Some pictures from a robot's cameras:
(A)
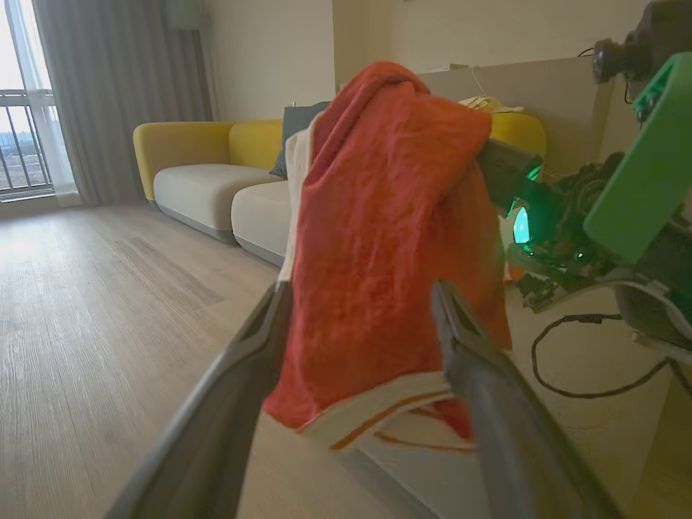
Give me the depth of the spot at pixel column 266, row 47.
264 centimeters
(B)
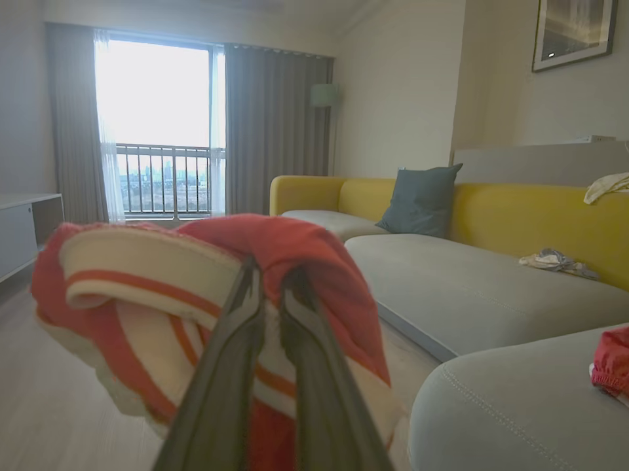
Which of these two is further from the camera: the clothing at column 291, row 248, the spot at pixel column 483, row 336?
the spot at pixel column 483, row 336
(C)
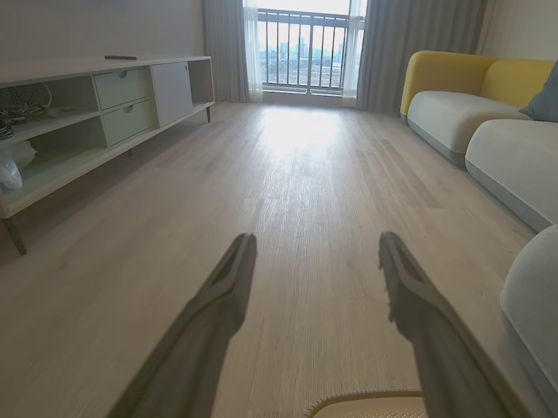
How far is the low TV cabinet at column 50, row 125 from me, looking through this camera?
109 centimeters
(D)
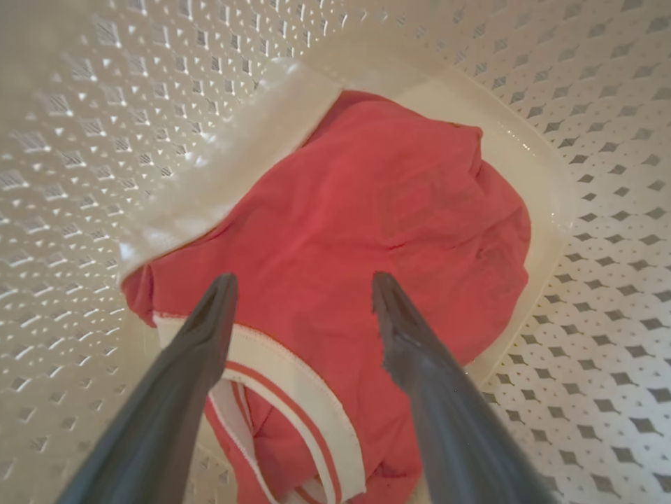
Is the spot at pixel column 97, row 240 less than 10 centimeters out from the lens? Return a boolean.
false
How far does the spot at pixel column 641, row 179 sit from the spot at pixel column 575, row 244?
5 centimeters
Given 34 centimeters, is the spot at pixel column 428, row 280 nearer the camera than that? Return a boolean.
true
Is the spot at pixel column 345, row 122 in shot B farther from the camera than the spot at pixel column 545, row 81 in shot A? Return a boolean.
true
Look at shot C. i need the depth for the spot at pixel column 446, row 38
302 centimeters
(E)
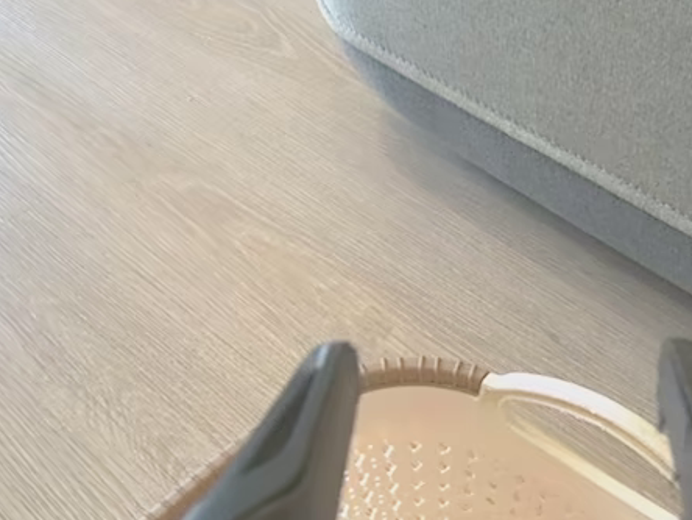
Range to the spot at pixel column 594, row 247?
56 centimeters
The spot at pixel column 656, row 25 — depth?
36 centimeters
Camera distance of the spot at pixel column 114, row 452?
49 centimeters
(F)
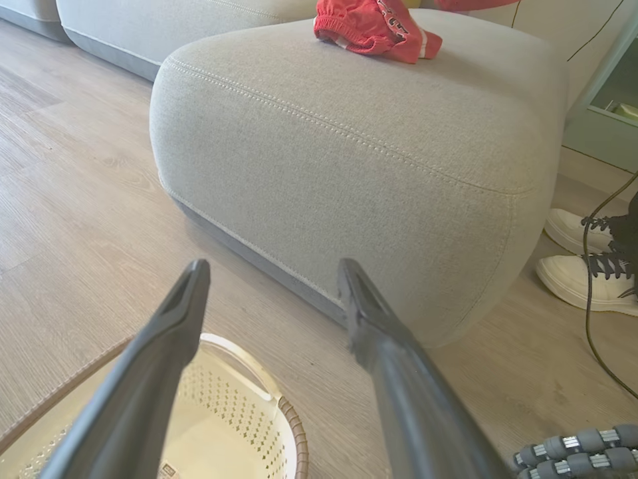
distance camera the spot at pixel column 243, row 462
39 centimeters
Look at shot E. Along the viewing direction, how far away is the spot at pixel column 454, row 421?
33 centimeters
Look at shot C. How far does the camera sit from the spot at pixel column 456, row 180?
159 centimeters
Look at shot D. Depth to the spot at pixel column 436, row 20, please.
15 centimeters
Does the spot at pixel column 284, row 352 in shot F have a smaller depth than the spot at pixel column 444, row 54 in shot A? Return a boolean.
true
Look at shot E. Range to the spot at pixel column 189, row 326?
54 centimeters
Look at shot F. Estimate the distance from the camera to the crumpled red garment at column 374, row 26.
44 centimeters
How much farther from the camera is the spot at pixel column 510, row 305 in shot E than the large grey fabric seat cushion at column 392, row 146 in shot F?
19 centimeters
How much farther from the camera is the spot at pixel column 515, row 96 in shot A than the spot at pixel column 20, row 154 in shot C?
36 centimeters
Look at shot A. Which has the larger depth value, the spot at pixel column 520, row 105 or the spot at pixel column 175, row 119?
the spot at pixel column 175, row 119
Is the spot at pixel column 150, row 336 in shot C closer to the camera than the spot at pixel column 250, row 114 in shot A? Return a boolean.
true
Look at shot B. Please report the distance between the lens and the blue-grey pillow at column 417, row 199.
191 centimeters
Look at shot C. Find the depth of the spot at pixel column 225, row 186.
151 centimeters
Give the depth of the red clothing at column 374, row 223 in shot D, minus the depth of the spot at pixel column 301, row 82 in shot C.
-334 centimeters
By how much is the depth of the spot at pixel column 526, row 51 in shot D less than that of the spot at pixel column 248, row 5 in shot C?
293 centimeters
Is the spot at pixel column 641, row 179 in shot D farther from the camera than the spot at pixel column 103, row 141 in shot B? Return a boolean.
false
